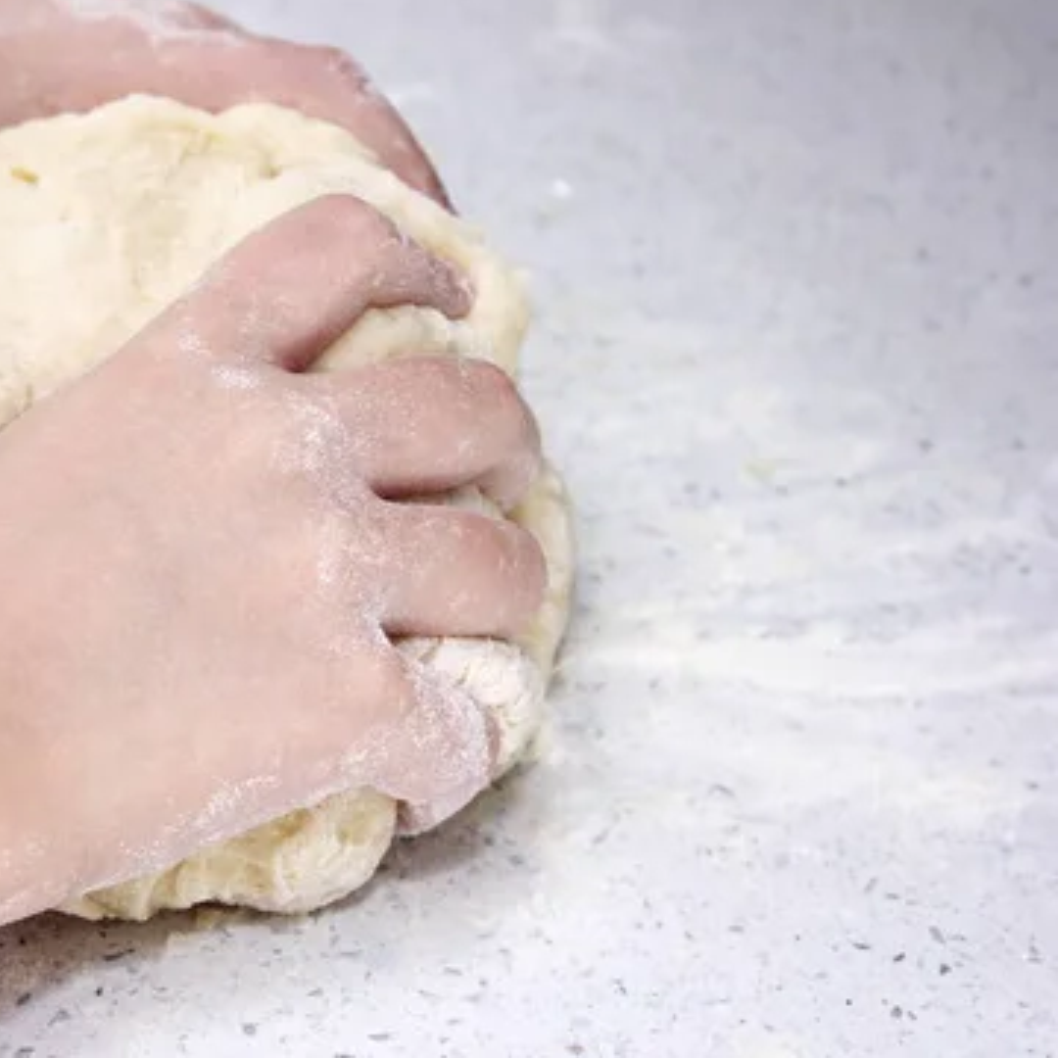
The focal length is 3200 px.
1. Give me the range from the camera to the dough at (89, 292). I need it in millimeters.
approximately 590 mm
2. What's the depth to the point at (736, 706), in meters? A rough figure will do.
approximately 0.62 m
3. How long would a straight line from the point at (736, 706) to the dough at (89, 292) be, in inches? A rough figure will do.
approximately 6 in
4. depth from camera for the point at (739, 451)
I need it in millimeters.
approximately 673 mm
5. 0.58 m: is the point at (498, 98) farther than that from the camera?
yes
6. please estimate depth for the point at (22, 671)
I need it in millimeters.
approximately 521 mm
